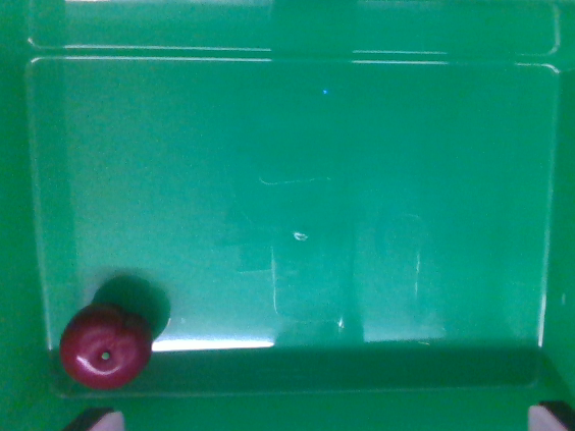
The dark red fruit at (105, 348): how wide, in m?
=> roughly 0.053 m
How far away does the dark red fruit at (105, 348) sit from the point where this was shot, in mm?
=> roughly 374 mm
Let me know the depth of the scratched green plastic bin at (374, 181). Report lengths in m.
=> roughly 0.417 m
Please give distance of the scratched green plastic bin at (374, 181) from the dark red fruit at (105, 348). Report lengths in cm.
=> roughly 19.7 cm
